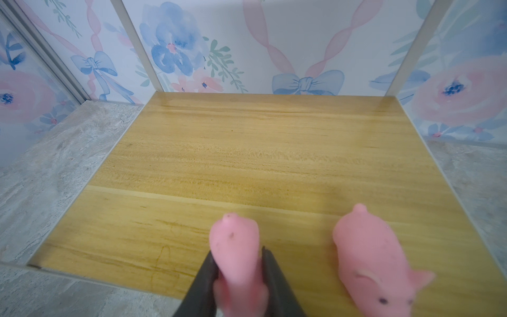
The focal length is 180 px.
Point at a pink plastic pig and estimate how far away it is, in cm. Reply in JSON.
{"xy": [379, 279], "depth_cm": 7.9}
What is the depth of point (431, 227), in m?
0.114
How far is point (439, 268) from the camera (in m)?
0.101
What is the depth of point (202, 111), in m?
0.207
